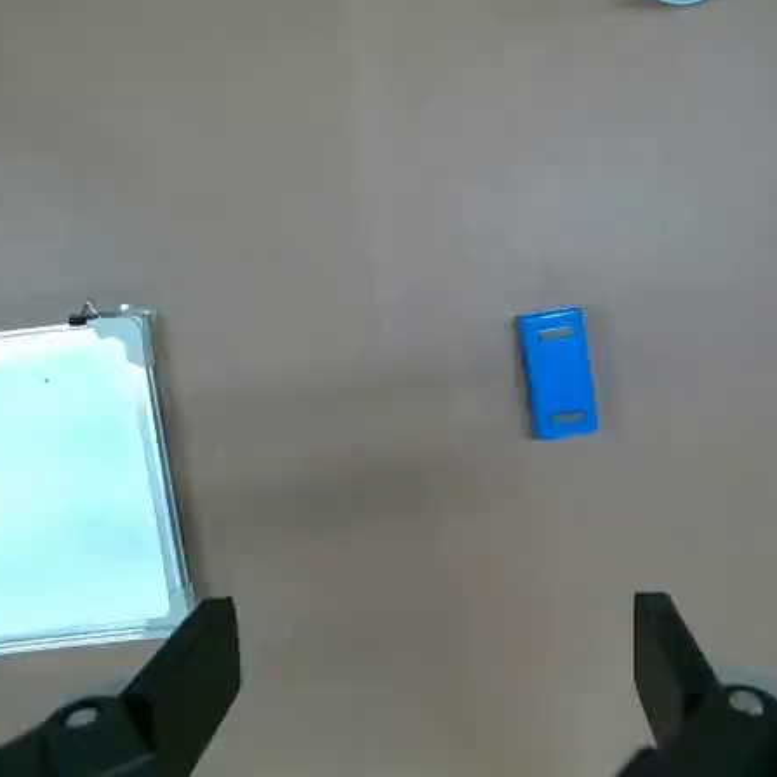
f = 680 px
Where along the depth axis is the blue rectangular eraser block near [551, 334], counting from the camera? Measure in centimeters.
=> Roughly 56 cm.
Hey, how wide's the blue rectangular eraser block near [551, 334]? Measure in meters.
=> 0.05 m
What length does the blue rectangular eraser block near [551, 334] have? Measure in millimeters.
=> I make the blue rectangular eraser block near [551, 334] about 109 mm.
